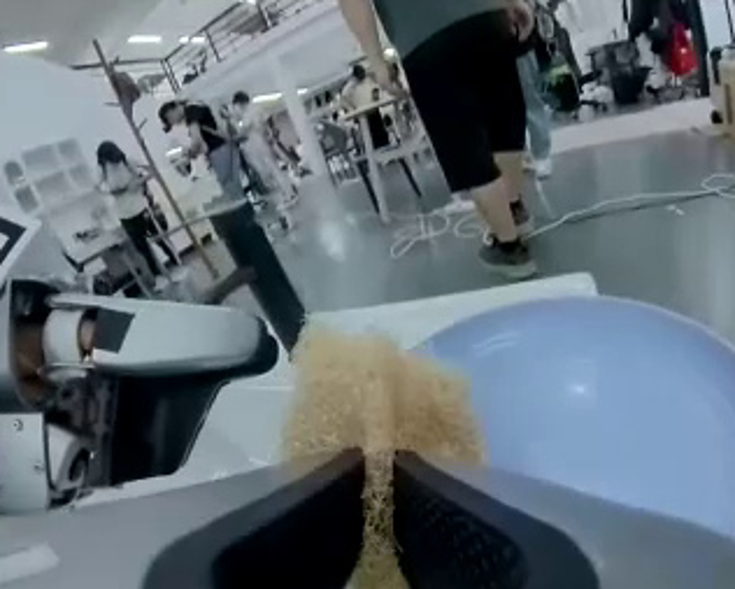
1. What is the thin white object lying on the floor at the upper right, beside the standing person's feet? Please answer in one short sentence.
It is a white cable.
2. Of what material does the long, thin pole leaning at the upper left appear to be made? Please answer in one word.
Wood
3. ok so the spot at (587, 424) and the spot at (684, 441), which one is further away from the camera in this shot
the spot at (587, 424)
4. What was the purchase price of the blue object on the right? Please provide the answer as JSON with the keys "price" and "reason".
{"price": null, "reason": "The price cannot be determined from the photo."}
